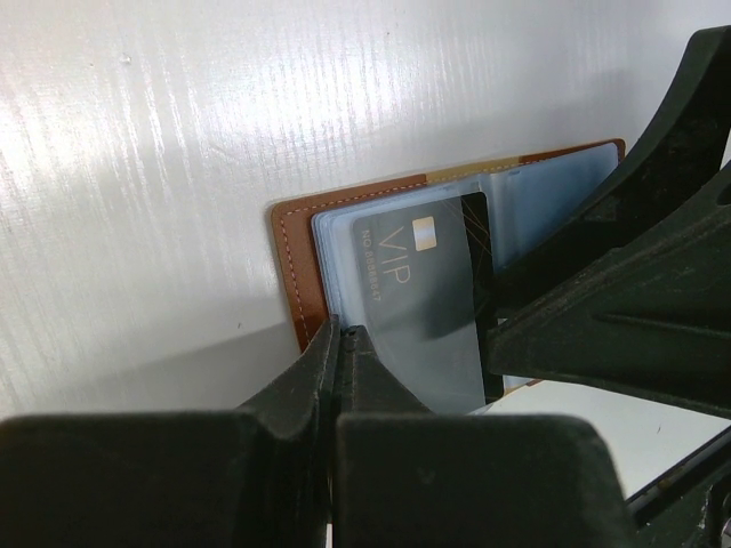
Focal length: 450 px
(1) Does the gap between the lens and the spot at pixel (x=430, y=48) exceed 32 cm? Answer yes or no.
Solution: no
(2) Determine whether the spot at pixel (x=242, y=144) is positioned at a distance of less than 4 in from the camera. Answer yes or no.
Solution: no
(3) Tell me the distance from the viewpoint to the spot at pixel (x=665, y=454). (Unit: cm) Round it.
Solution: 28 cm
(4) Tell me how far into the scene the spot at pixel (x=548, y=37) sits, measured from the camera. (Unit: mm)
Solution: 180 mm
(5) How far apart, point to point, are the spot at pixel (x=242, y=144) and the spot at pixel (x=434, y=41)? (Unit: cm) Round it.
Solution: 8 cm
